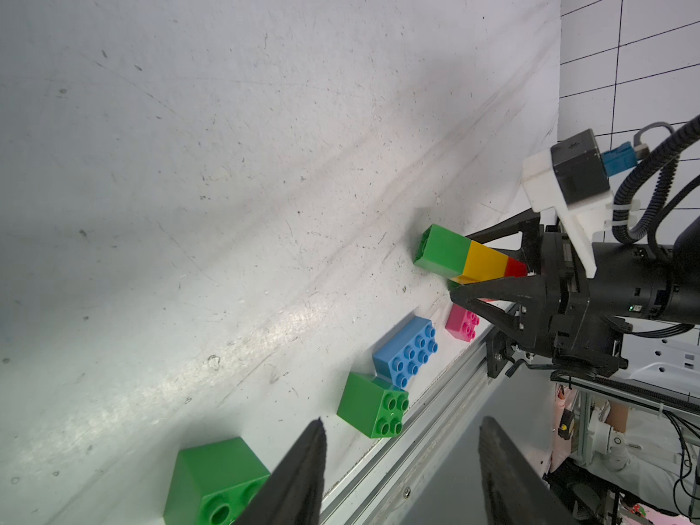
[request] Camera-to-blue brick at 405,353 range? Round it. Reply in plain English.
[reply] Relative to the camera, the blue brick at 405,353 sits at a depth of 25 centimetres.
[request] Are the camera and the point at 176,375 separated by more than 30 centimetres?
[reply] no
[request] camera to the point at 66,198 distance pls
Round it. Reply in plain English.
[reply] From the lens, the point at 66,198 is about 13 centimetres away.
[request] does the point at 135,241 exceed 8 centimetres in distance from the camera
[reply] yes
